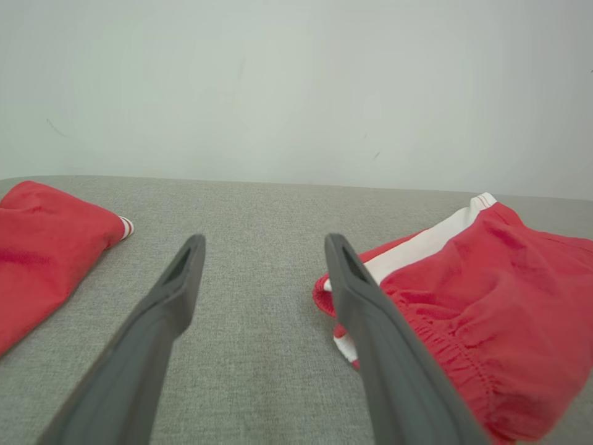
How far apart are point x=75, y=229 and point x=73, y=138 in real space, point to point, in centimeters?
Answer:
37.0 cm
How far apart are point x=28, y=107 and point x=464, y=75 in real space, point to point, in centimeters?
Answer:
71.9 cm
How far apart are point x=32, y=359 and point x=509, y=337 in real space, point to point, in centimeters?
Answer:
24.8 cm
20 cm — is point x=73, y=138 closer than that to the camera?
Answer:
No.
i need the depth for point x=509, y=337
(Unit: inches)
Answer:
It's about 6.1 in away.
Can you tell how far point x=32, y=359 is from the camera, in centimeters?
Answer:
The depth is 14.8 cm.
